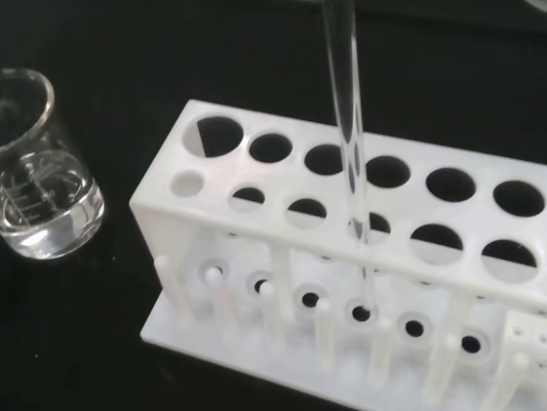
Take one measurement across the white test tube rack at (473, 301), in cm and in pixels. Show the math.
Actual span ≈ 13.4 cm
Opposite edges: (334, 401), (383, 136)
Span in the image = √((383 − 334)² + (401 − 136)²) = 269 px
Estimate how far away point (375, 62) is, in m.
0.452
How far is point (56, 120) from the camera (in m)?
0.319
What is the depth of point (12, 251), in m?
0.378
